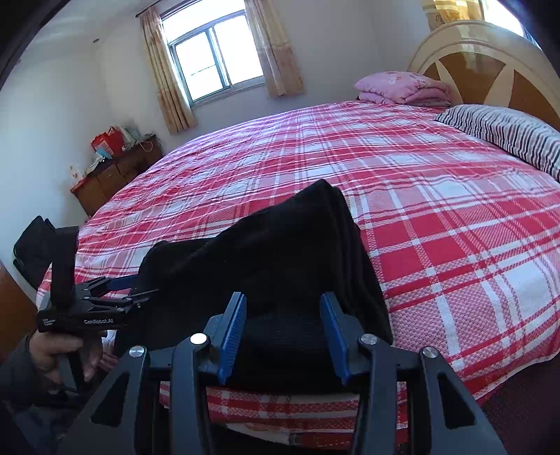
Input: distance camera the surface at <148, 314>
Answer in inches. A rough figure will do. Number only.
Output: 7
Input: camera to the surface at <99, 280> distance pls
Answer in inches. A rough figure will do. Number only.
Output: 9
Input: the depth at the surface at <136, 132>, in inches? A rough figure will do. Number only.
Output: 84
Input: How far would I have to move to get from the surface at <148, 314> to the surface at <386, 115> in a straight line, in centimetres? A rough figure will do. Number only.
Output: 92
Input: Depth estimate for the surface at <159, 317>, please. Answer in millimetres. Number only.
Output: 184
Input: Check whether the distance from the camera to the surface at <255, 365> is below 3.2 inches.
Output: no
